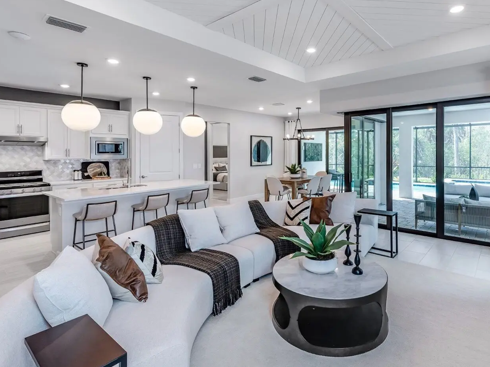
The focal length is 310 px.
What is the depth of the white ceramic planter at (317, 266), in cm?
253.3
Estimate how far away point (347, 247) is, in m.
2.797
